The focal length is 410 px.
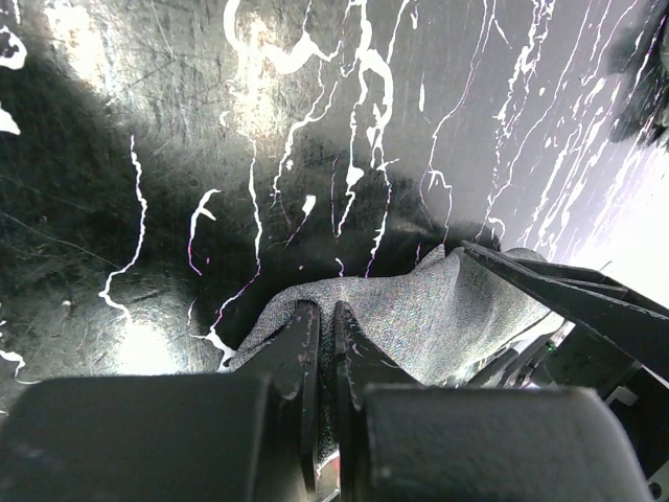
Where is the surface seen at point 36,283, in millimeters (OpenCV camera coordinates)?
(-69, 7, 93)

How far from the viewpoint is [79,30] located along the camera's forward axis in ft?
0.250

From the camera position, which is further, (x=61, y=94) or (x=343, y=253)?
(x=343, y=253)

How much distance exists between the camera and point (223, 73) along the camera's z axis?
0.322 ft

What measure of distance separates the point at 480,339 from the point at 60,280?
0.200m

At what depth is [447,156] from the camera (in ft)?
0.602

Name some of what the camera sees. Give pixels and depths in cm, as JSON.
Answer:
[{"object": "napkin", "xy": [438, 313], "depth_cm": 18.8}]

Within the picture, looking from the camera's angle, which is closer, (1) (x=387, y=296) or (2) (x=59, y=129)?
(2) (x=59, y=129)

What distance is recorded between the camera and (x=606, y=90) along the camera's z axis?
27.6 centimetres

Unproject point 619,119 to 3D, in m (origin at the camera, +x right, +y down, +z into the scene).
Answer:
(0.231, -0.110, 0.329)

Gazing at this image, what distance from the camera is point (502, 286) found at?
22.7 centimetres

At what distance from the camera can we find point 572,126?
266 millimetres

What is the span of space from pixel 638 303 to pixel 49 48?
0.746ft

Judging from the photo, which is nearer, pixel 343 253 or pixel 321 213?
pixel 321 213

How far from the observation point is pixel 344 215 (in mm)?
156

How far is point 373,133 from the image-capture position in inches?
5.67

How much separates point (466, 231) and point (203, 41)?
0.182m

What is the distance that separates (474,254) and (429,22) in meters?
0.118
